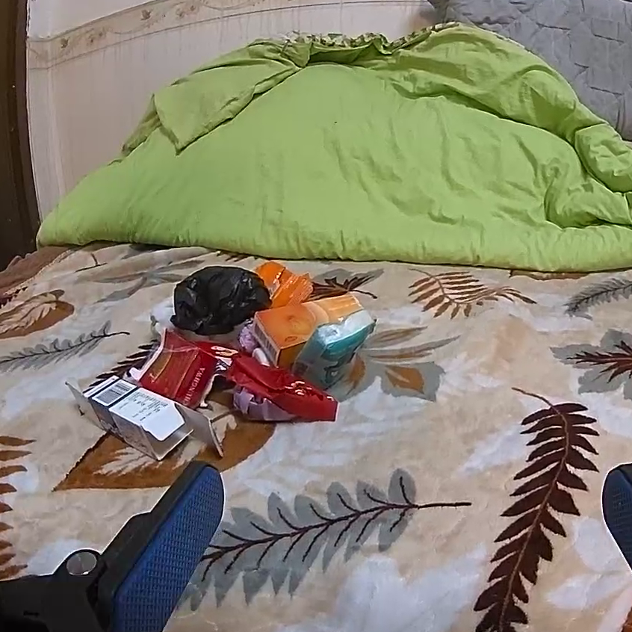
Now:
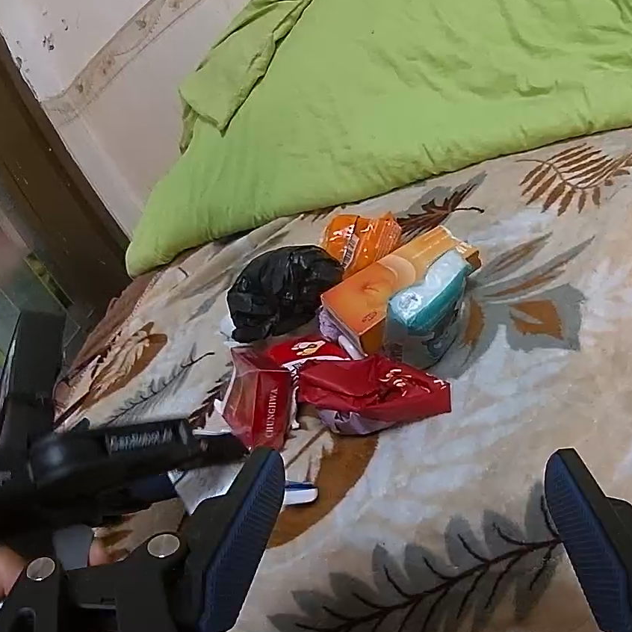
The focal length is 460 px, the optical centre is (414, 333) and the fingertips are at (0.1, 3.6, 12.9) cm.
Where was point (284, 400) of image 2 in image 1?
[203, 381]
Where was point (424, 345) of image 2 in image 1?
[324, 370]
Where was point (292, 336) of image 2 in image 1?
[210, 339]
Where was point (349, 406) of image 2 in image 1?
[265, 394]
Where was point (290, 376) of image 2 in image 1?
[217, 362]
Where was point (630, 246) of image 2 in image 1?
[484, 347]
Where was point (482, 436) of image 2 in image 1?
[358, 439]
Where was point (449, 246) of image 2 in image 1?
[359, 308]
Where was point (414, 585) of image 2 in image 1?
[301, 521]
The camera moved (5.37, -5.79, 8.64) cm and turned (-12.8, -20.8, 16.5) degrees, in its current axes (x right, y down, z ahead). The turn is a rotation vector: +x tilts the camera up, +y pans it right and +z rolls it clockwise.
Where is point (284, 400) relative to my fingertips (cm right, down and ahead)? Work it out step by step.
Match in image 1: (203, 381)
Lens distortion: too large to triangulate
Depth by eye ≈ 28.4 cm
Right of the camera ≈ -8.3 cm
Down from the camera ≈ 4.3 cm
From the fingertips = (right, down, depth) - fingertips = (-8.3, 4.3, 28.4) - (0.1, 3.6, 12.9) = (-8.4, 0.7, 15.5) cm
Is that point where the fingertips would close? no
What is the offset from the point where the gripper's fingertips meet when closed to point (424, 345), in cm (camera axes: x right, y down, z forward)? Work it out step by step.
Match in image 1: (324, 370)
Lens distortion: small
Corrected for the turn = (324, 370) rotated by (12.8, 20.8, -16.5) degrees = (490, 267)
Disparity in y = 267 - 345 = -78 px
Pixels from centre = 267 - 333 = -66 px
Depth = (focal length × move down - pixels from centre × move ahead) / disparity = (460 × (-5.79) - (-66) × 8.64) / (-78) = (-2663.4 - (-570.24)) / (-78) = -2093.16 / (-78) = 26.8 cm
Right of the camera = (x - centre x) × depth / focal length = (424 - 414) × 26.8 / 460 = 0.6 cm
Down from the camera = (y - centre y) × depth / focal length = (345 - 333) × 26.8 / 460 = 0.7 cm
From the fingertips = (right, down, depth) - fingertips = (0.6, 0.7, 26.8) - (0.1, 3.6, 12.9) = (0.5, -2.9, 13.9) cm
Is that point where the fingertips would close? no
